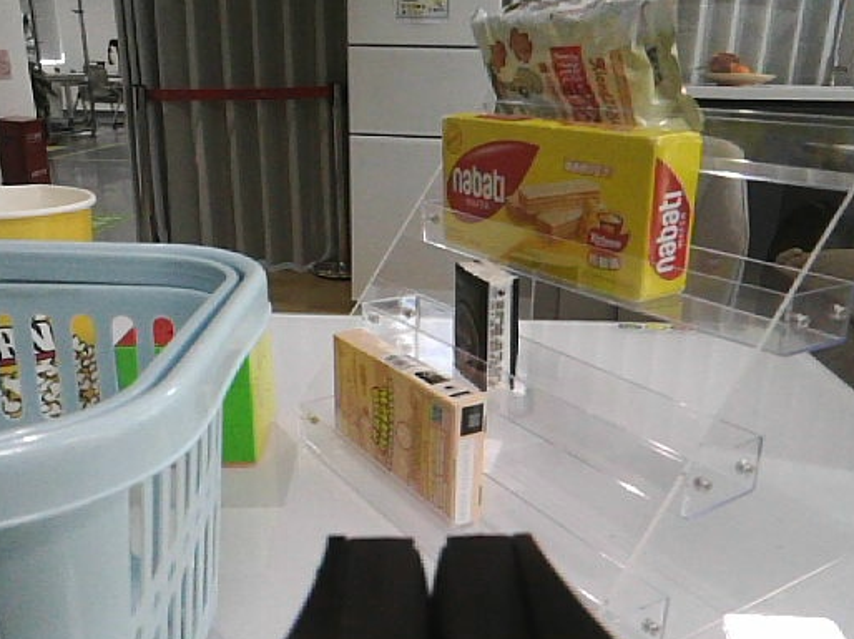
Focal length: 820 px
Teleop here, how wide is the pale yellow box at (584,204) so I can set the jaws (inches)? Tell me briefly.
3.6 in, roughly.

